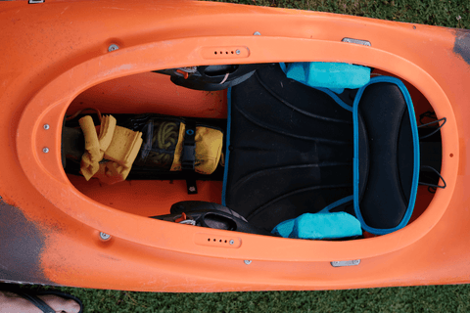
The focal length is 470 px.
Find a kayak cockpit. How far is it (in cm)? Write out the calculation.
Pixel: (274, 149)
Edge pixels: (63, 137), (439, 157)
Size in pixels = √((439 - 63)² + (157 - 137)²) = 377 px
Physical size ≈ 84.0 cm
Distance = focal length · physical size / size in pixels = 470 · 84.0 / 377 = 104.7 cm
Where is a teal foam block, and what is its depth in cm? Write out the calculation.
Pixel: (319, 226)
Edge pixels: (272, 230), (359, 224)
Size in pixels = √((359 - 272)² + (230 - 224)²) = 87 px
Physical size ≈ 16.5 cm
Distance = focal length · physical size / size in pixels = 470 · 16.5 / 87 = 89.1 cm
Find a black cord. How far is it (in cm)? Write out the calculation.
Pixel: (436, 129)
Edge pixels: (419, 137), (446, 118)
Size in pixels = √((446 - 419)² + (137 - 118)²) = 33 px
Physical size ≈ 6.3 cm
Distance = focal length · physical size / size in pixels = 470 · 6.3 / 33 = 89.7 cm
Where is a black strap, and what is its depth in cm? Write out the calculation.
Pixel: (189, 157)
Edge pixels: (189, 121), (190, 194)
Size in pixels = √((190 - 189)² + (194 - 121)²) = 73 px
Physical size ≈ 15.5 cm
Distance = focal length · physical size / size in pixels = 470 · 15.5 / 73 = 99.8 cm
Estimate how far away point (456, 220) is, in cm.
89.6
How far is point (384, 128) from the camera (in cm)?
92.6
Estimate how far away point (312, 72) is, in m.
0.901
